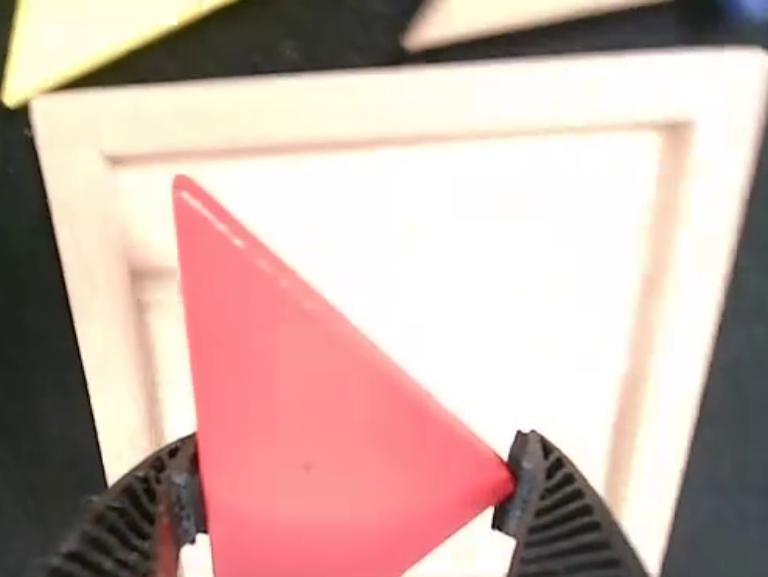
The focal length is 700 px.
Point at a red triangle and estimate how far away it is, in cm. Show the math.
Pixel: (302, 451)
Endpoints: (198, 440), (446, 412)
Size in pixels = √((446 - 198)² + (440 - 412)²) = 250 px
Real size ≈ 3.8 cm
Distance = focal length · real size / size in pixels = 700 · 3.8 / 250 = 10.6 cm
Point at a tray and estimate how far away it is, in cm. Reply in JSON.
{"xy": [76, 280], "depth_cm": 13.9}
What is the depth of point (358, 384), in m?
0.103
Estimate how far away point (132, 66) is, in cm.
13.0
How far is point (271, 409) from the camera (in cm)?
10.5
